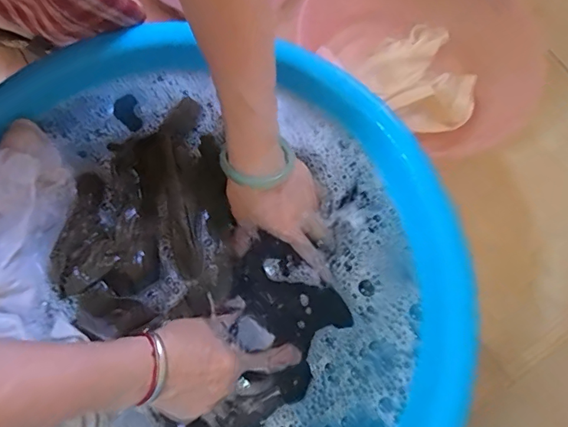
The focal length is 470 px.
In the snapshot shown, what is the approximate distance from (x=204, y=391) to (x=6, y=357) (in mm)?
169

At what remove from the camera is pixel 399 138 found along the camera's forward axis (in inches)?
17.77

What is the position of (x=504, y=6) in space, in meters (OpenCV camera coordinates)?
(0.269, -0.256, 0.595)

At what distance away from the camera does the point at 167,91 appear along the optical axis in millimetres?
468

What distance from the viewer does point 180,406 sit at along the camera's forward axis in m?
0.39

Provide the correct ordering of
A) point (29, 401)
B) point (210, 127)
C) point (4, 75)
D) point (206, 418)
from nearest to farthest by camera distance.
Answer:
point (29, 401)
point (206, 418)
point (210, 127)
point (4, 75)

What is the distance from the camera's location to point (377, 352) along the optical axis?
1.427 ft

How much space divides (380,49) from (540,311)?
38.1 centimetres

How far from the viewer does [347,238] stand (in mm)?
463

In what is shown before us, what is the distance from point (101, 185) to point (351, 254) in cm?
24.9

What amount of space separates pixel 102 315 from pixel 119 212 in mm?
94

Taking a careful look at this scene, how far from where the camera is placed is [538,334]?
598 millimetres

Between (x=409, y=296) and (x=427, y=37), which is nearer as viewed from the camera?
(x=409, y=296)

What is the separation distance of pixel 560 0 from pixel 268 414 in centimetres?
86.5

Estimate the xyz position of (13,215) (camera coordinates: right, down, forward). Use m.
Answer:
(-0.239, 0.002, 0.387)

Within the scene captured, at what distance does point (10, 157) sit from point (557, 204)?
0.67m

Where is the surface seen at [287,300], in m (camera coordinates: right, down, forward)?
(0.001, 0.079, 0.436)

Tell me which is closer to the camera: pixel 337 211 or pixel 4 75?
pixel 337 211

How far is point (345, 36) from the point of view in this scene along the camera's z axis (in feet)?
2.47

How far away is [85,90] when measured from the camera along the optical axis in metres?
0.45

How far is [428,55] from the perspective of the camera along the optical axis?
630 mm

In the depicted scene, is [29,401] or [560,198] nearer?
[29,401]

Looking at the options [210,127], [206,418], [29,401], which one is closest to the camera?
[29,401]
